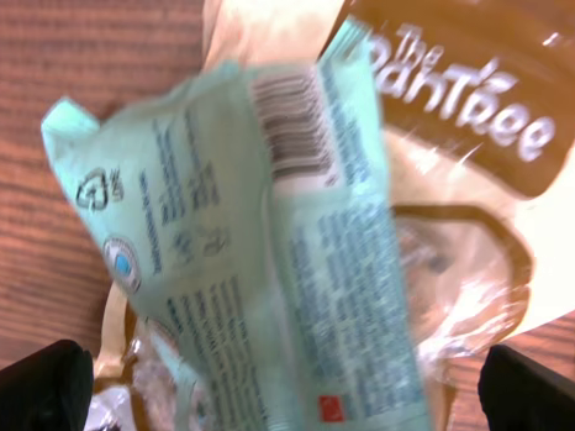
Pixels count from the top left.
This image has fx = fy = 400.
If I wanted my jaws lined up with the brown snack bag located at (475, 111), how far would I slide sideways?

0.065 meters right

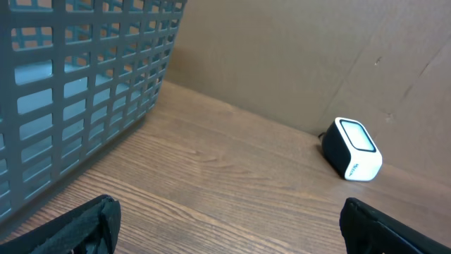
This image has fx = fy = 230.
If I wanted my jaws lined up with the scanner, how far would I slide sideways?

0.253 meters right

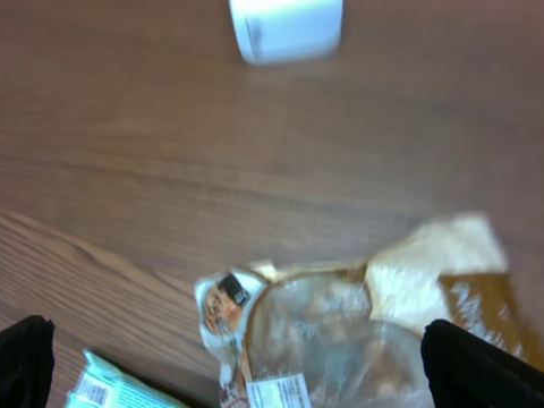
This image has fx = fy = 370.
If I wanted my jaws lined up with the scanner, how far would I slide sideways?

0.030 meters right

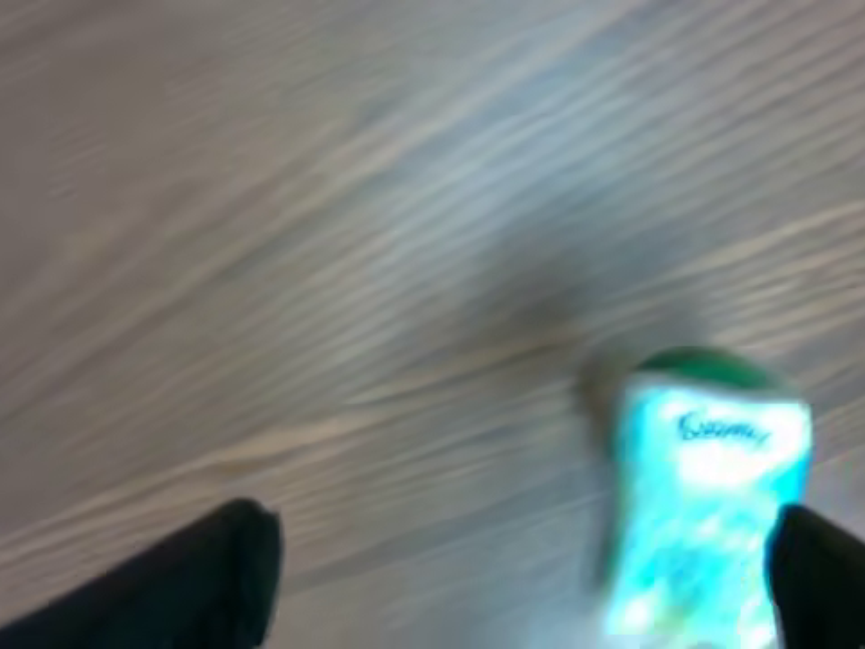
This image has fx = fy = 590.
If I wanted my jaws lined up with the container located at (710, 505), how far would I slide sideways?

0.057 meters right

